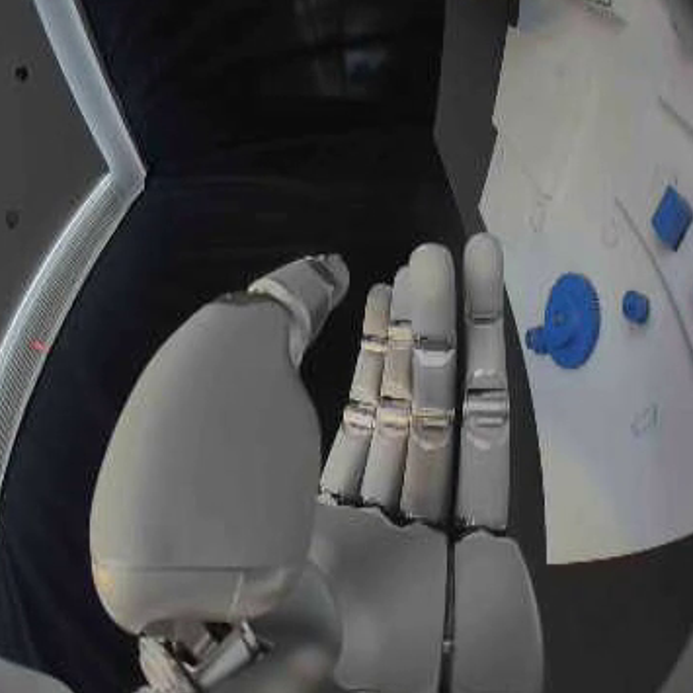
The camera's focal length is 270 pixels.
depth difference (the spot at pixel (217, 221) farther than the spot at pixel (516, 422)) ... 73.3 cm
lens-to-spot at pixel (243, 198) distance ... 104.6 cm
the spot at pixel (145, 313) distance from lens ... 86.0 cm
distance the spot at pixel (112, 311) to the spot at pixel (272, 110) ... 105.5 cm
